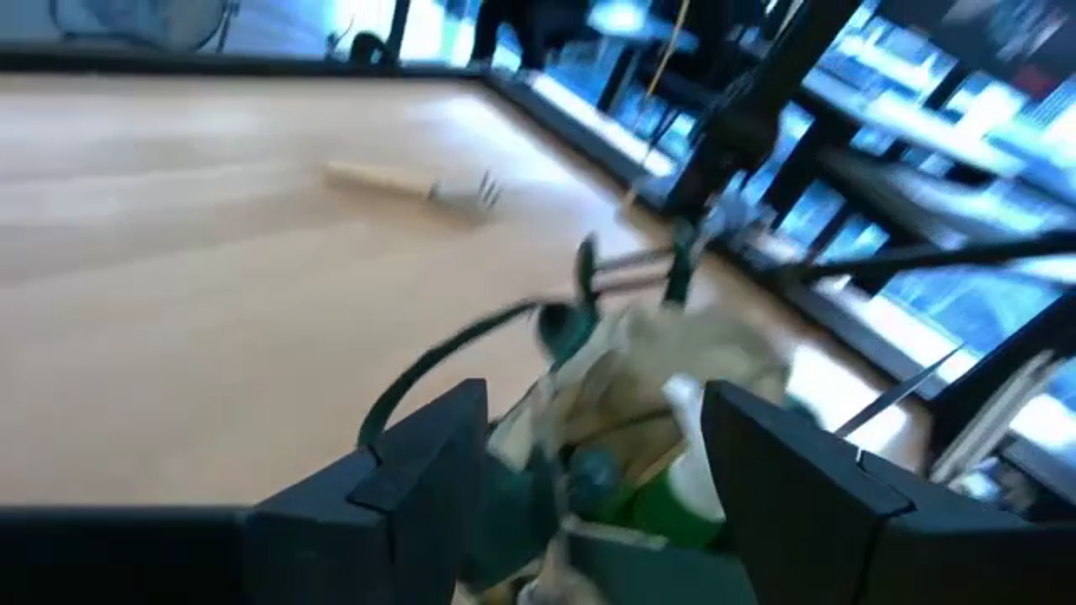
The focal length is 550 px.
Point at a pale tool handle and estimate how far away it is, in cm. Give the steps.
Location: (387, 178)
Opposite edges: (327, 167), (432, 188)
Size in the image = √((432 − 327)² + (188 − 167)²) = 107 px
Actual size ≈ 9.5 cm
Distance = focal length × actual size ÷ size in the image = 550 × 9.5 ÷ 107 = 48.8 cm
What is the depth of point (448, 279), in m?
0.443
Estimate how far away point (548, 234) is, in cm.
55.7
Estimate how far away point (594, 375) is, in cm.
23.5
